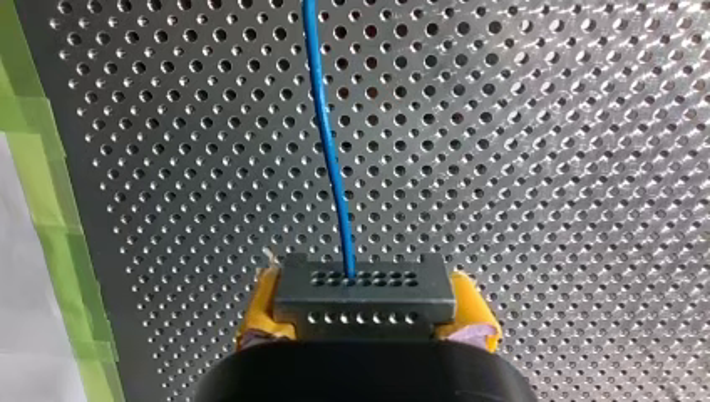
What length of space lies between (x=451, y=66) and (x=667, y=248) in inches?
9.22

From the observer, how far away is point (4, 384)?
52.5cm

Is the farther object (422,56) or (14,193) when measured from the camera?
(14,193)

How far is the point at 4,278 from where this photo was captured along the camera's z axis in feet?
1.484

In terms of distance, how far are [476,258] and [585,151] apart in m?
0.118

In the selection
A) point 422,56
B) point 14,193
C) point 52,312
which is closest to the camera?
point 422,56

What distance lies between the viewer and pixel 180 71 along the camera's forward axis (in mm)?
350

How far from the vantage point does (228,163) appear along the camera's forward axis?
384mm

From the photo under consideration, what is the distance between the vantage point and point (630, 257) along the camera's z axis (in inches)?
16.18

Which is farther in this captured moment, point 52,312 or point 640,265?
point 52,312

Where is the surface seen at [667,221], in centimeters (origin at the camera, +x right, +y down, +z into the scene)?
(24.1, 0.5, 39.4)

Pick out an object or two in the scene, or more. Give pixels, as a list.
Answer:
- single thin blue cable [332,151]

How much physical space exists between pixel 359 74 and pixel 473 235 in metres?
0.159

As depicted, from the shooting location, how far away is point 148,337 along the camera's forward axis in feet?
1.557

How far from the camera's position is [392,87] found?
1.146ft

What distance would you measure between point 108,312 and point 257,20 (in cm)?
29.9

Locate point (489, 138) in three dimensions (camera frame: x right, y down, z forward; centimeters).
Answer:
(9.6, -5.6, 36.5)

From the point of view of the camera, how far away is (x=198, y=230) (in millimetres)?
413
